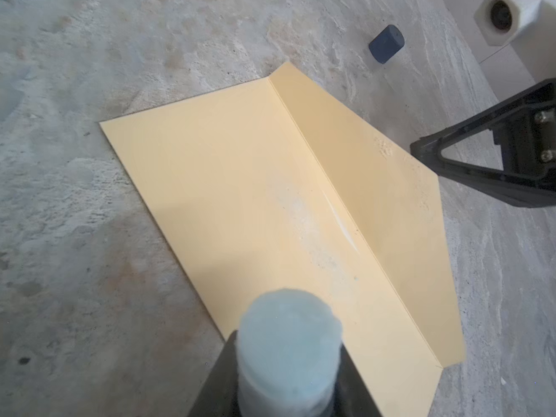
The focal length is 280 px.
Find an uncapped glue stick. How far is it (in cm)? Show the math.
Location: (289, 334)
Edge pixels: (235, 353), (340, 353)
Size in pixels = 340 - 235 = 105 px
True size ≈ 2.4 cm
Distance = focal length × true size / size in pixels = 280 × 2.4 / 105 = 6.4 cm
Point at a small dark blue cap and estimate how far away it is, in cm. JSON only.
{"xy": [386, 43], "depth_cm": 28.4}
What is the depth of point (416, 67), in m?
0.35
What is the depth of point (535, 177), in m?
0.16
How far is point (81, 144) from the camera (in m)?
0.12
